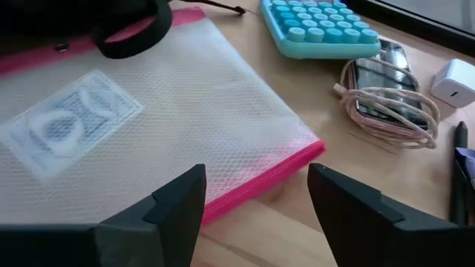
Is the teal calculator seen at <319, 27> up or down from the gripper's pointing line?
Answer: Up.
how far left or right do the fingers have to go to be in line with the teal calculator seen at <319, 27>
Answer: Right by 76 millimeters.
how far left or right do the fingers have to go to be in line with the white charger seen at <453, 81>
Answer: Right by 228 millimeters.
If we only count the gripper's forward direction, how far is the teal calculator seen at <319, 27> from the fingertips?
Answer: 183 millimeters.
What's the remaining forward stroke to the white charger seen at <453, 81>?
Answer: 172 millimeters.
